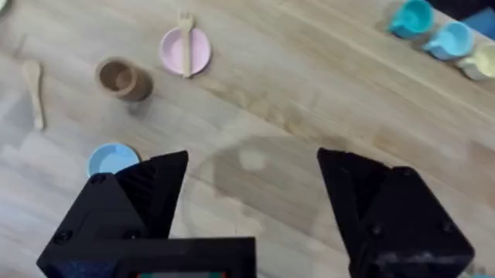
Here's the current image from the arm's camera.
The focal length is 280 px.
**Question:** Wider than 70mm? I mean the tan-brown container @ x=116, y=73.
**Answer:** No.

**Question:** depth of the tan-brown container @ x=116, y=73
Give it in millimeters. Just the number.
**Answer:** 427

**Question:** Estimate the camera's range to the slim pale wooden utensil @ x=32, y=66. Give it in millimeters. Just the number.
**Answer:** 441

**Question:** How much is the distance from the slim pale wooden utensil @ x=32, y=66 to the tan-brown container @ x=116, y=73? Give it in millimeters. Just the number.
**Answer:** 140

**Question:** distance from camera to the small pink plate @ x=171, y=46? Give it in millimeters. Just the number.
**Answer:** 458

